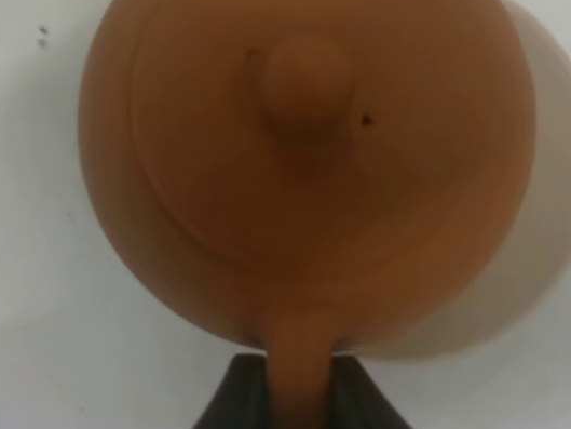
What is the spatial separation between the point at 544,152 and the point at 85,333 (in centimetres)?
13.9

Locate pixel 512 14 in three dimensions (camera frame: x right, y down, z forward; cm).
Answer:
(5.5, -4.8, 16.0)

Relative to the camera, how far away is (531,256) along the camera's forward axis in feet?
0.59

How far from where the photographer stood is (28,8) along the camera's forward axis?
16.5 cm

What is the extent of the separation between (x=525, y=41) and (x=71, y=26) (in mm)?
112

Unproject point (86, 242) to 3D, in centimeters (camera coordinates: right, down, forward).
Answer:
(-5.7, 0.8, 18.7)

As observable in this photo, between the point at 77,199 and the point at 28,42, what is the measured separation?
4.3 cm

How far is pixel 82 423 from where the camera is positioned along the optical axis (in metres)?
0.21

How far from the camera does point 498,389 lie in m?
0.20

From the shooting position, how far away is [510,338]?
191 millimetres

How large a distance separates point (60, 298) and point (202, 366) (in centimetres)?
4.7

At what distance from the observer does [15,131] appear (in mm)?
177

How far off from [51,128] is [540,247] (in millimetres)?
135

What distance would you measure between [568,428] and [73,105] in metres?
0.17

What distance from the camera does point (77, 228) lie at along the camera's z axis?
18.6cm

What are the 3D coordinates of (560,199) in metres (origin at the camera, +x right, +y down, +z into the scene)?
(0.072, -0.004, 0.175)

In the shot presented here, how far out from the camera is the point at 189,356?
0.20m

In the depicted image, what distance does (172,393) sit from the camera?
0.670 feet
